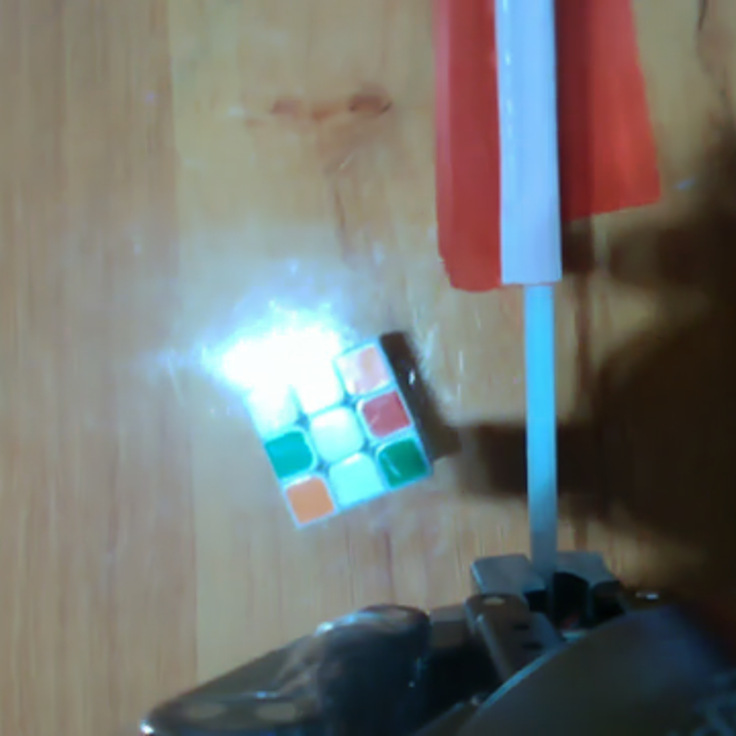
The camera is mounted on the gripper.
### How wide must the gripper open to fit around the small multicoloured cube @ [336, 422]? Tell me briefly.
It measures about 0.054 m.

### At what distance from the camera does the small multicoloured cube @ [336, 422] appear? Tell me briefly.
It's roughly 0.336 m from the lens.

